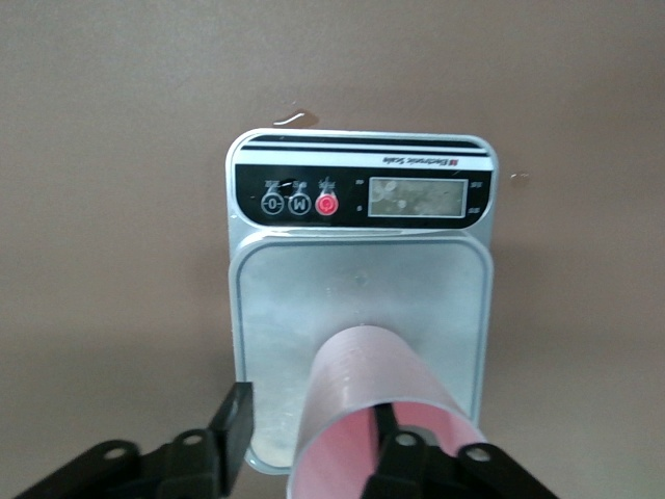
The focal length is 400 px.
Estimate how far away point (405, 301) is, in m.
0.220
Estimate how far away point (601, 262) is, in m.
0.265
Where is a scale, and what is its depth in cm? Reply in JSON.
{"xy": [358, 228], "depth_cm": 21.9}
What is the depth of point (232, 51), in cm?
21.3
